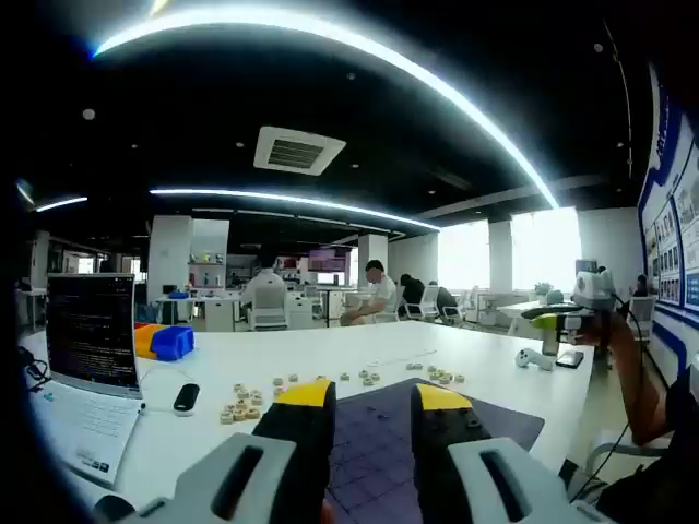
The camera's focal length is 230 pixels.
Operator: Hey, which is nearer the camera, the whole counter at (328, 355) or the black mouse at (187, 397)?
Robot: The black mouse
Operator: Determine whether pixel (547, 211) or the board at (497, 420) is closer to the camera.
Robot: The board at (497, 420)
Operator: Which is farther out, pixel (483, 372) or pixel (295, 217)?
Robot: Pixel (295, 217)
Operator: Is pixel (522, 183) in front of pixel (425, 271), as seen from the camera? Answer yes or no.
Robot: Yes
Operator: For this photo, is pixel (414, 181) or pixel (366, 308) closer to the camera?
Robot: Pixel (366, 308)
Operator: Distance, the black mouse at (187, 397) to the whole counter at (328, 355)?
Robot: ~0.50 m
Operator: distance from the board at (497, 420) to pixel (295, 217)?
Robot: ~5.53 m
